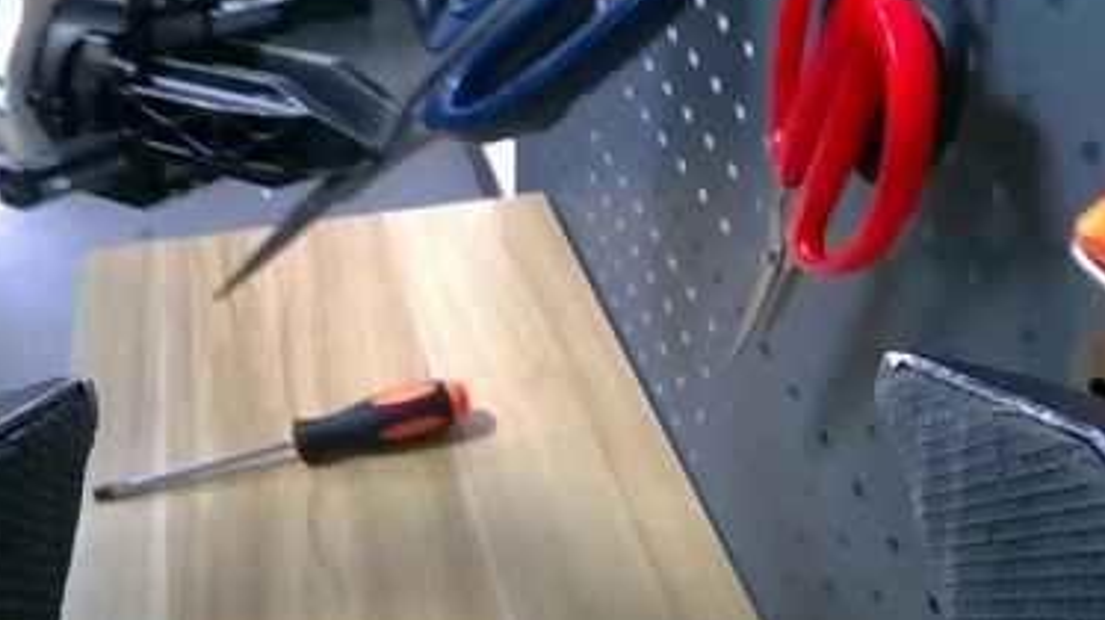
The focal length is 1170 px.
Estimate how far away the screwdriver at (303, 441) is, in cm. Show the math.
Real span ≈ 17.7 cm
Endpoints: (99, 500), (466, 395)
Span in pixels = √((466 − 99)² + (500 − 395)²) = 382 px
Distance from the camera = focal length × real span ÷ span in pixels = 1170 × 17.7 ÷ 382 = 54.2 cm
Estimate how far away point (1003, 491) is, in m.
0.09
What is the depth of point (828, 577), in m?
0.40
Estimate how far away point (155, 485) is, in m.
0.54
